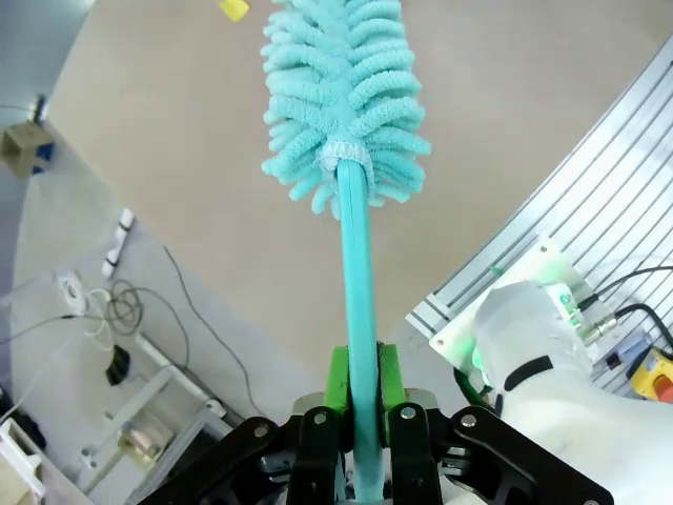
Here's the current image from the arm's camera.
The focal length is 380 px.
the spot at (304, 362) distance to camera	46.9 cm.
est. distance the spot at (94, 169) to the spot at (222, 358)	134.5 cm.
proximity winner the spot at (222, 358) vs the spot at (442, 256)	The spot at (442, 256).
the spot at (94, 169) depth estimate	45.2 cm.
the spot at (283, 249) camera depth	42.4 cm.
